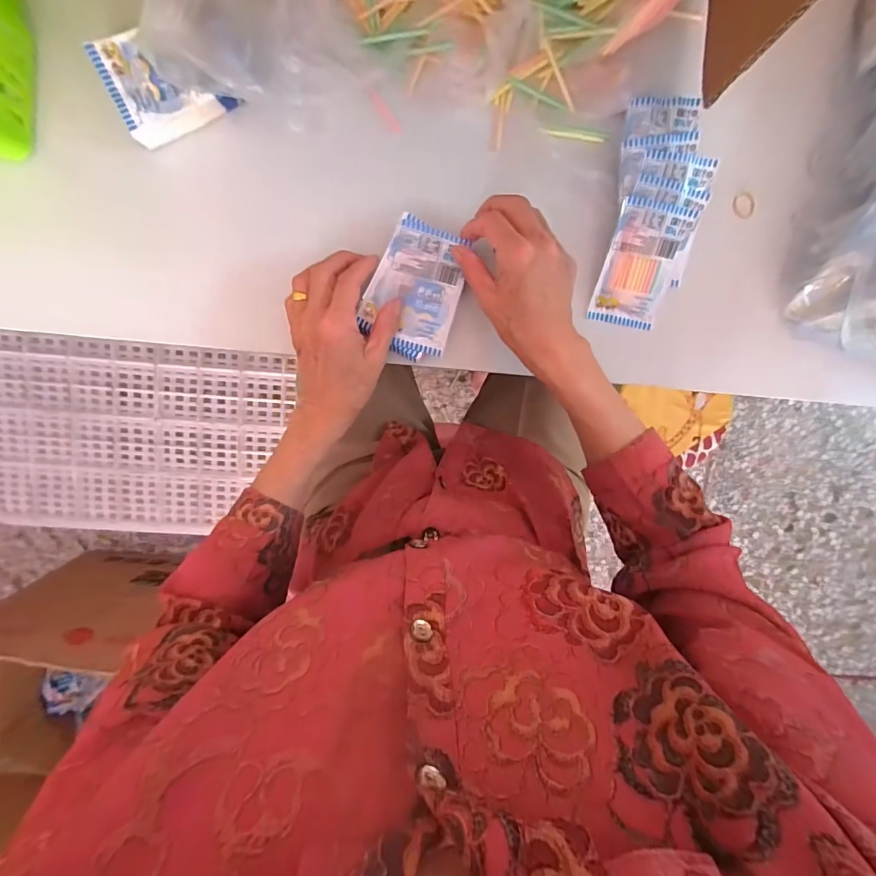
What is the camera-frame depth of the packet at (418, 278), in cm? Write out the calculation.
Edge pixels: (448, 232), (391, 351)
True size across the view ≈ 11.6 cm
Apparent size = sqrt((448 - 391)^2 + (351 - 232)^2) = 132 px
Focal length ≈ 430 px
Distance from the camera = focal length * true size / apparent size = 430 * 11.6 / 132 = 37.8 cm
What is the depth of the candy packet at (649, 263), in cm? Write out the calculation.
Edge pixels: (664, 202), (625, 327)
True size across the view ≈ 11.7 cm
Apparent size = sqrt((664 - 625)^2 + (327 - 202)^2) = 131 px
Distance from the camera = focal length * true size / apparent size = 430 * 11.7 / 131 = 38.4 cm
